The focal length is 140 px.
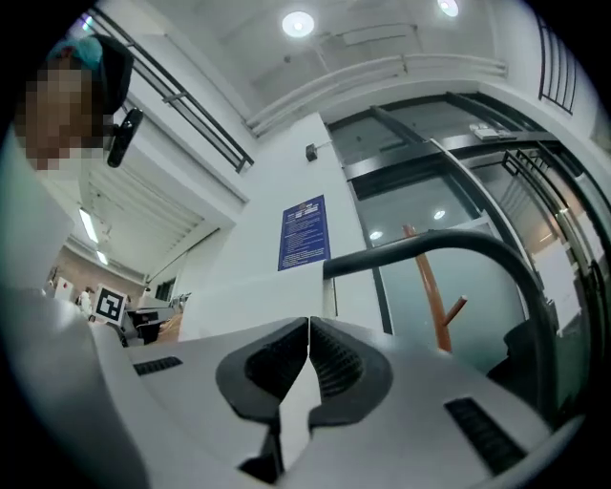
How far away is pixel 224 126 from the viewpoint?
5.891ft

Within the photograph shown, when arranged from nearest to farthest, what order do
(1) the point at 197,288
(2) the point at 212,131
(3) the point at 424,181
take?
1. (3) the point at 424,181
2. (1) the point at 197,288
3. (2) the point at 212,131

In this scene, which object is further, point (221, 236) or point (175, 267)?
point (175, 267)

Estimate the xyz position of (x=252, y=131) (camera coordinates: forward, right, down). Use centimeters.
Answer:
(244.4, -117.3, -237.8)

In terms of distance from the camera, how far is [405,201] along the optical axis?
104.3 cm

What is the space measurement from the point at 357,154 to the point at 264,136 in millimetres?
2078

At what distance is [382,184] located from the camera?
1.18 meters

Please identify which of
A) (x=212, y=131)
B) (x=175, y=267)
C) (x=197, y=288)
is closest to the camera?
(x=197, y=288)

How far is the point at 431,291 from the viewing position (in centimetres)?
30.3

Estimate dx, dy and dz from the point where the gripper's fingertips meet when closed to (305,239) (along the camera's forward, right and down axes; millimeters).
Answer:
(644, -8, -85)

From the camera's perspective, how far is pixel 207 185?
109.4cm

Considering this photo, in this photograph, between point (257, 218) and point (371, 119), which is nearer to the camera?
point (257, 218)

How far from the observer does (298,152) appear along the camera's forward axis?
4.579 feet

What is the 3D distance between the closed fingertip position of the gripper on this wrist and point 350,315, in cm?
46.0

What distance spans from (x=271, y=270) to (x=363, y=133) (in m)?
2.50

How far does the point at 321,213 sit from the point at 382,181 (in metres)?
0.81

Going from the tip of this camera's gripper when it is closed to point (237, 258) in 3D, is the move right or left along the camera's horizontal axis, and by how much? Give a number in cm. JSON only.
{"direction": "left", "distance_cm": 53.0}

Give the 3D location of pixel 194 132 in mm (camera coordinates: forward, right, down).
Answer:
(899, -1036, -1024)

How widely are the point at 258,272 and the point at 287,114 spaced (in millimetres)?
2978

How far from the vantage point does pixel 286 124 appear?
237.2 centimetres

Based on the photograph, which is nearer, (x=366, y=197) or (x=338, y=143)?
(x=366, y=197)

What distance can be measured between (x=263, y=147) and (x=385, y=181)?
235.2cm

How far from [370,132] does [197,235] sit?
2981 mm

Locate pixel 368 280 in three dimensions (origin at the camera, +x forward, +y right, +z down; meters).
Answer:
(0.519, 0.228, 0.133)

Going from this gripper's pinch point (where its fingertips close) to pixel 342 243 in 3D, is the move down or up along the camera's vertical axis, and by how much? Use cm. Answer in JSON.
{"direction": "up", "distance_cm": 6.3}

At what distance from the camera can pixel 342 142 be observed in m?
2.00

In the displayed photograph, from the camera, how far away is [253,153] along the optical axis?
7.676ft
